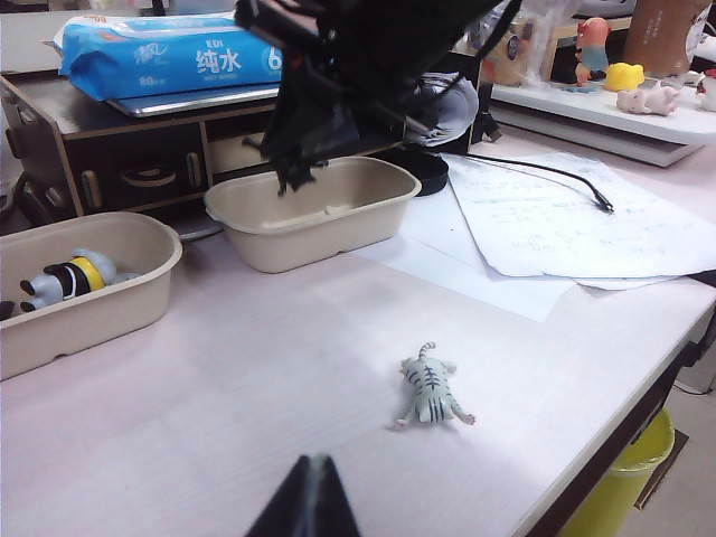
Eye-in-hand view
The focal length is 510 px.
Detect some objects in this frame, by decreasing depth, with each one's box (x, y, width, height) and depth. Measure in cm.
yellow trash can: [559, 409, 116, 128]; 86.1 cm
brown bottle: [624, 0, 89, 77]; 77.3 cm
yellow duck toy: [603, 63, 41, 29]; 76.0 cm
pink pig toy: [616, 83, 63, 33]; 68.1 cm
beige plastic bin: [205, 157, 216, 116]; 51.9 cm
white paper sheet: [446, 153, 270, 126]; 51.2 cm
white paper sheet: [351, 186, 223, 136]; 47.0 cm
beige plastic bin: [0, 213, 181, 166]; 38.6 cm
blue wet wipes pack: [54, 12, 228, 89]; 38.1 cm
dark wooden desk organizer: [0, 72, 274, 153]; 36.4 cm
grey animal toy: [20, 248, 119, 64]; 34.5 cm
grey animal toy: [396, 342, 79, 86]; 28.1 cm

